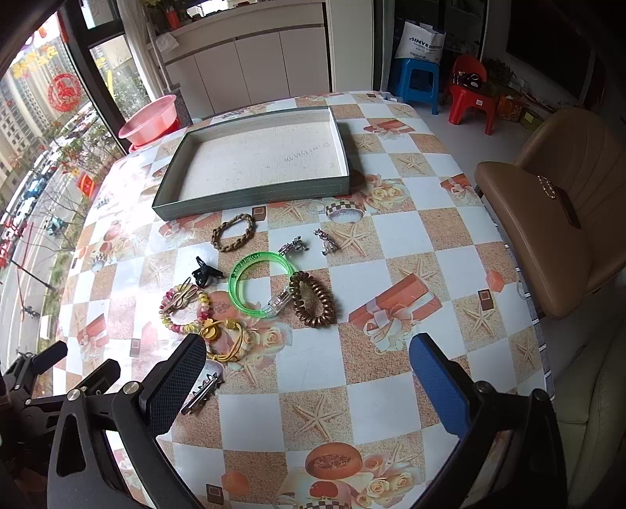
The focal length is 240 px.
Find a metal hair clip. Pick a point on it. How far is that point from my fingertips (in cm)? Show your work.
Where the fingertips would meet: at (308, 333), depth ≈ 12.9 cm
Metal hair clip: at (331, 246), depth ≈ 27.1 cm
Forward = object depth - fingertip depth = 27.1 - 12.9 = 14.2 cm
Right of the fingertips ≈ 2.7 cm
Down from the fingertips ≈ -6.0 cm
Total distance = √(forward² + right² + down²) = √(14.2² + 2.7² + (-6.0)²) = 15.7 cm
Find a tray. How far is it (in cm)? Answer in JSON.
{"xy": [288, 154], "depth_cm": 35.7}
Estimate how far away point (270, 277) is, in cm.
26.9
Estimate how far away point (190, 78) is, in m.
1.125
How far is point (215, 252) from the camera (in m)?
0.293
